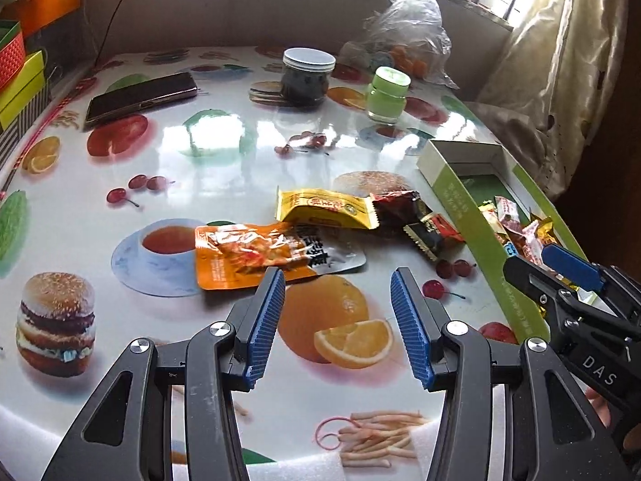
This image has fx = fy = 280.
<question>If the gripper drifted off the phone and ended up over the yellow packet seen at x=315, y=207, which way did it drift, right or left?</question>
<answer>Right</answer>
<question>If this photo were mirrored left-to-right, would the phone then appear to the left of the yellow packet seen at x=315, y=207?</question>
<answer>No</answer>
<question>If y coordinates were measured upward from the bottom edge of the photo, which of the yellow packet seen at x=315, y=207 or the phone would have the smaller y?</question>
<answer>The yellow packet</answer>
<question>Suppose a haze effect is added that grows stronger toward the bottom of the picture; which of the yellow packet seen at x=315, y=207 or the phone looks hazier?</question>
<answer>The yellow packet</answer>
